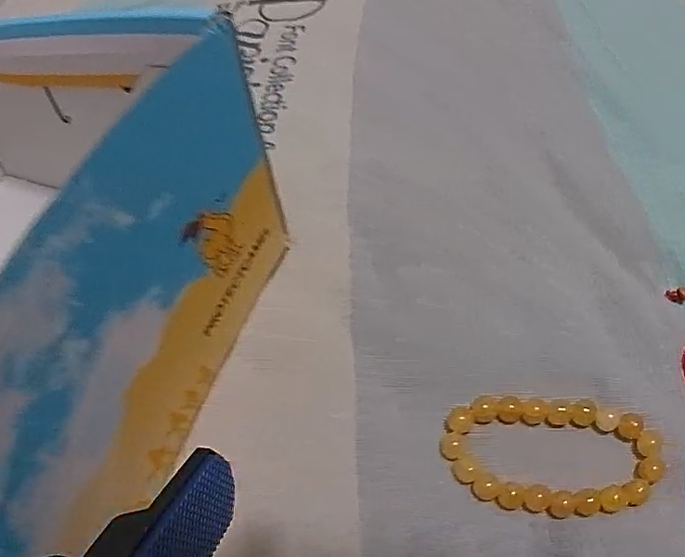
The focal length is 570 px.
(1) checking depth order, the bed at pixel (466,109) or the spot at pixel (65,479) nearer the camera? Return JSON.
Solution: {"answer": "spot at pixel (65,479)"}
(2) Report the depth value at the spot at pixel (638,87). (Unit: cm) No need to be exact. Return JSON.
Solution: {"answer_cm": 32}
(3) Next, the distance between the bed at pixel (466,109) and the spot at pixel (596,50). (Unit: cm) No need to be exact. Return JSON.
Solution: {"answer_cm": 13}
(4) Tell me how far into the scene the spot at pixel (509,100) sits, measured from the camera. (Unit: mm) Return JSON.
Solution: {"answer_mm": 319}
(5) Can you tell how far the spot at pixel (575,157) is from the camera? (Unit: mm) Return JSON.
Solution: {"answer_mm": 284}
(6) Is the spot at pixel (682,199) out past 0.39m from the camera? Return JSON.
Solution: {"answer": false}
